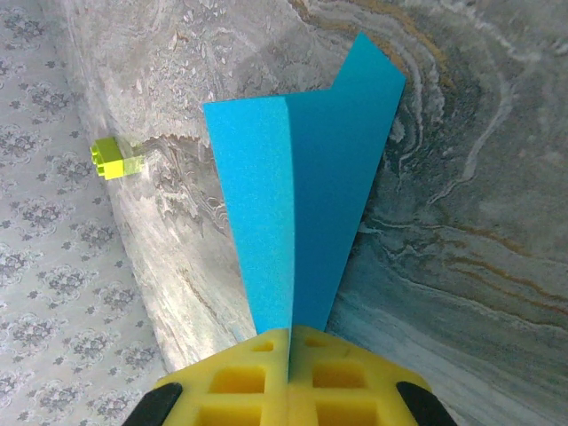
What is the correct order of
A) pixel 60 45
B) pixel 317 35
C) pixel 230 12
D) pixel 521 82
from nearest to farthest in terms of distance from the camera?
pixel 521 82 < pixel 317 35 < pixel 230 12 < pixel 60 45

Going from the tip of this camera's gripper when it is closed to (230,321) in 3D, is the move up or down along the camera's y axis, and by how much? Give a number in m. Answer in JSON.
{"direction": "down", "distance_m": 0.039}

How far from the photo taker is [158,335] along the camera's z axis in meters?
0.565

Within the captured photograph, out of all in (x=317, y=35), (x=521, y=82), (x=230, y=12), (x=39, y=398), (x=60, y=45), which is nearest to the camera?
(x=521, y=82)

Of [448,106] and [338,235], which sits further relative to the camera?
[338,235]

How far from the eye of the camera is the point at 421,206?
87 millimetres

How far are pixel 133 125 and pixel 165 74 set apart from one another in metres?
0.109

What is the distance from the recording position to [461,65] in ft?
0.226

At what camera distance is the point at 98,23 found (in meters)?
0.284

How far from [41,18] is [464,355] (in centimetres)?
71.6

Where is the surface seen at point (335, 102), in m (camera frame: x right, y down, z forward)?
(0.011, -0.024, 0.076)

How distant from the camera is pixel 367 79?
7.9 cm

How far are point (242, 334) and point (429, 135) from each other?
0.185 m

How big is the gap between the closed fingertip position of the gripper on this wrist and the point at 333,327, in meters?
0.047

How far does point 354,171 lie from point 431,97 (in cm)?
2.4

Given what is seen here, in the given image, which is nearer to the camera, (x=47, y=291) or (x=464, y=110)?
(x=464, y=110)

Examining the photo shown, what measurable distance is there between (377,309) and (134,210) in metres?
0.356

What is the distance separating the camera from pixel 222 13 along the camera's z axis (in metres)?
0.132

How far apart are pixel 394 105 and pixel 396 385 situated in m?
0.059

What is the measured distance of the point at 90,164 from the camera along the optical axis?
1.904ft

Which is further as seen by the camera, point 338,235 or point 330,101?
point 338,235

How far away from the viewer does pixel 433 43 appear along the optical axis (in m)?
0.072

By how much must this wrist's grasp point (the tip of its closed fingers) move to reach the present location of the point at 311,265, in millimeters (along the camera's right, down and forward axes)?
(7, -20, 9)

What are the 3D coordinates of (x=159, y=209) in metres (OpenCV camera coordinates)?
(-0.110, -0.004, 0.301)

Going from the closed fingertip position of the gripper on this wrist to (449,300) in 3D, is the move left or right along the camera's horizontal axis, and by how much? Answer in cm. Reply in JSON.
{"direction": "right", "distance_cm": 4.1}

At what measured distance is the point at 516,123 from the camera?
0.064 meters

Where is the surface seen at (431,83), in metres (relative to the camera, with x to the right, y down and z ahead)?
(0.032, -0.028, 0.075)
